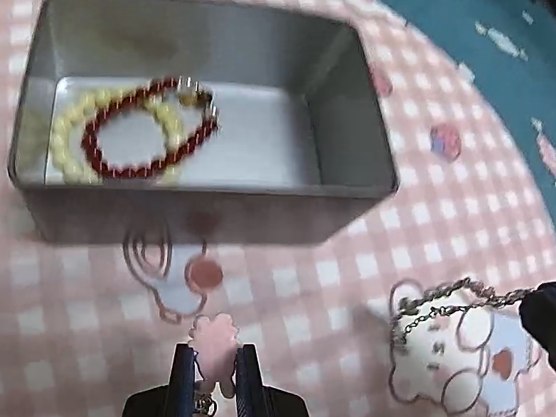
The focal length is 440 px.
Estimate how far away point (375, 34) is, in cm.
27.9
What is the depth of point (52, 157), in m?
0.200
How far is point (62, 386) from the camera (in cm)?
17.7
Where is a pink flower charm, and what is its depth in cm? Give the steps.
Location: (215, 344)
Edges: (211, 392), (216, 315)
Size in pixels = sqrt((216 - 211)^2 + (392 - 315)^2) = 77 px
Actual size ≈ 2.2 cm
Depth = focal length * actual size / size in pixels = 440 * 2.2 / 77 = 12.6 cm
